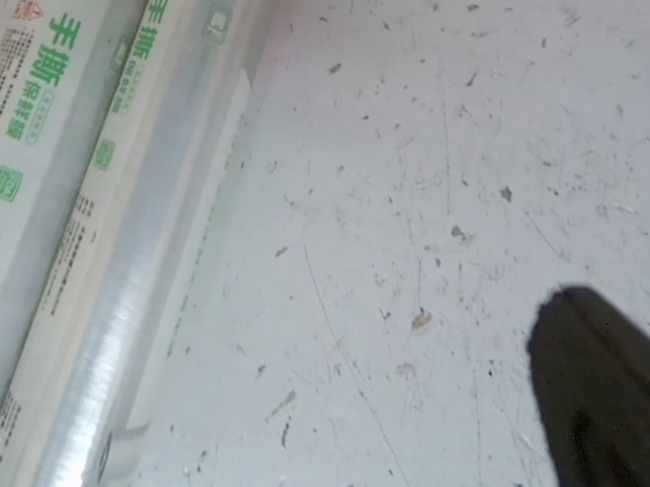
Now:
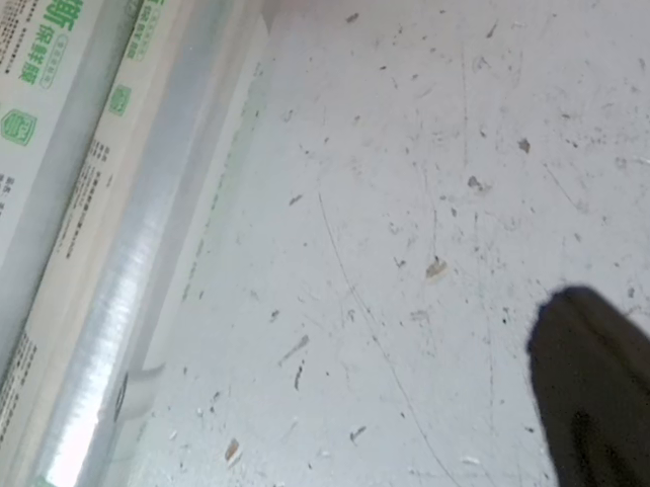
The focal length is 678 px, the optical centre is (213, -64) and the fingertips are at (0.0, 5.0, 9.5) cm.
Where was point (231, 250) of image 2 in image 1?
[217, 304]
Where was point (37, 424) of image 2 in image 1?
out of view
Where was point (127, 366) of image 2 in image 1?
[111, 424]
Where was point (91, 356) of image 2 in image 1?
[75, 416]
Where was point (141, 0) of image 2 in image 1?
[126, 55]
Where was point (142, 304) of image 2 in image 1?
[126, 361]
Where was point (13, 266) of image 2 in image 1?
out of view
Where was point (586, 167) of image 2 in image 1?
[568, 215]
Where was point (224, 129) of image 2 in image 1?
[207, 182]
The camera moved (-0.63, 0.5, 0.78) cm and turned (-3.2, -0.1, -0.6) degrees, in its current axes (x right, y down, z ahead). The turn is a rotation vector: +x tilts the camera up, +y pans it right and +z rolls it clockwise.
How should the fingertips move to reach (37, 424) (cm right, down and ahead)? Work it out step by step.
In image 1: out of view, so can't triangulate
Depth ~ 20.6 cm
Right of the camera ~ -5.3 cm
Down from the camera ~ 13.9 cm
Offset = (right, down, depth) - fingertips = (-5.3, 13.9, 20.6) - (0.0, 5.0, 9.5) = (-5.3, 8.9, 11.1) cm
Would closing now pinch that exact spot? no
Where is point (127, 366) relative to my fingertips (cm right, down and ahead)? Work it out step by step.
In image 1: (111, 424)
Lens distortion: small
With the camera's turn undone = (111, 424) rotated by (3.2, 0.1, 0.6) degrees = (111, 368)
Parallax in x = 111 - 127 = -16 px
Pixels from centre = 111 - 213 = -102 px
Depth = (focal length * move right - pixels from centre * move ahead) / parallax = (678 * (-0.63) - (-102) * 0.78) / (-16) = (-427.14 - (-79.56)) / (-16) = -347.58 / (-16) = 21.7 cm
Right of the camera ~ -2.8 cm
Down from the camera ~ 12.9 cm
Offset = (right, down, depth) - fingertips = (-2.8, 12.9, 21.7) - (0.0, 5.0, 9.5) = (-2.8, 7.9, 12.2) cm
Would closing now pinch that exact spot? no
